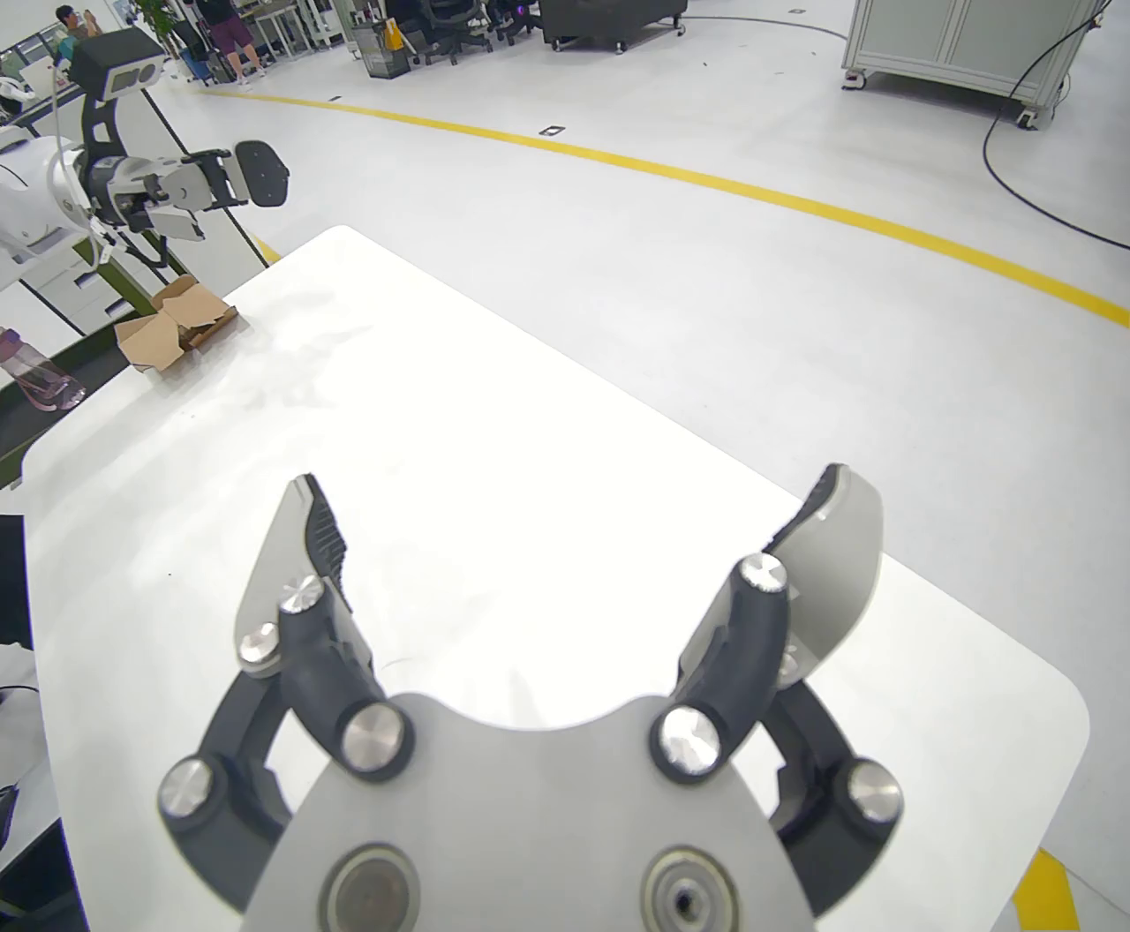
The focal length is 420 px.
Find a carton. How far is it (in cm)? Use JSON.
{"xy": [190, 311], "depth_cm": 55.7}
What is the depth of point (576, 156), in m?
2.021
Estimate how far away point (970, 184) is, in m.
1.506
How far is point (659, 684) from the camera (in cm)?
26.9
